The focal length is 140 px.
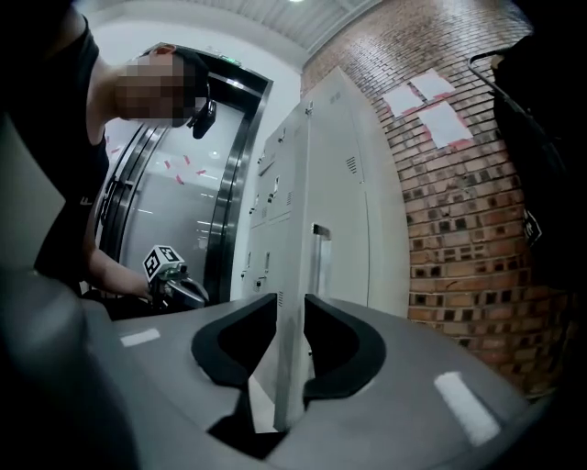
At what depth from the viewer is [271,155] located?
38.03 inches

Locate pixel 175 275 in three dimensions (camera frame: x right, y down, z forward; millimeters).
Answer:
(-299, 110, 280)

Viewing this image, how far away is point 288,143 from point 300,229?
0.604 meters

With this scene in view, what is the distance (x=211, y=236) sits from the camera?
1.016 meters

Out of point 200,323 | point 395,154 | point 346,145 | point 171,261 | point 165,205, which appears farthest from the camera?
point 165,205

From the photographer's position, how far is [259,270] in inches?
30.21

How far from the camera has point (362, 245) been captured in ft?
1.082

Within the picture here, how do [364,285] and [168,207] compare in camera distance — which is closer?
[364,285]

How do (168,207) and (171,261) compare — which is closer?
(171,261)

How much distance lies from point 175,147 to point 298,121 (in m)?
1.112

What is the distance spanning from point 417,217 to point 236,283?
1172 mm

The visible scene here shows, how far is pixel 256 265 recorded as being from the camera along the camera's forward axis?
2.653ft

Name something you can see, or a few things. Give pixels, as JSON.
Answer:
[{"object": "brick wall", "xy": [459, 211]}]

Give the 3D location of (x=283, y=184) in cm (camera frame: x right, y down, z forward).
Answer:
(-5.4, -26.5, 73.2)

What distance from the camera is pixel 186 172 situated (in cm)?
96.6

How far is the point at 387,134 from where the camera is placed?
69.4 cm

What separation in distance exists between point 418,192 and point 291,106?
188.8cm

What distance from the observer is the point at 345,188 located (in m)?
0.406
